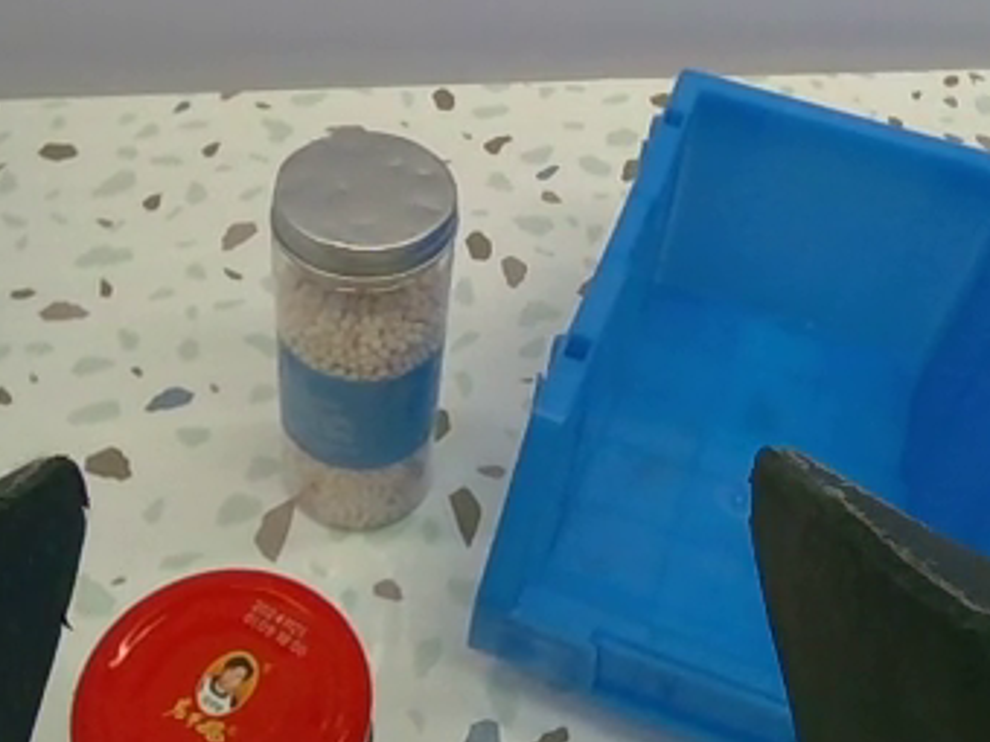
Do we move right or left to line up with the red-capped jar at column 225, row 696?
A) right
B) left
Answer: B)
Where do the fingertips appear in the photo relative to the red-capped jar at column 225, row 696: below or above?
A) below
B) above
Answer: B)
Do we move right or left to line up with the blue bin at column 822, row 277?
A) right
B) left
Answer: A)
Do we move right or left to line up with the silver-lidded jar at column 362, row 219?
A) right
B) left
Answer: B)
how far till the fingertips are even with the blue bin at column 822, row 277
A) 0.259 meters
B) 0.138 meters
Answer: A)
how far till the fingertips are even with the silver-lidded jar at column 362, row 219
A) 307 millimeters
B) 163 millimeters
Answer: B)
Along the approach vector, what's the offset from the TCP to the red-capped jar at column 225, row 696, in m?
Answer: 0.018 meters
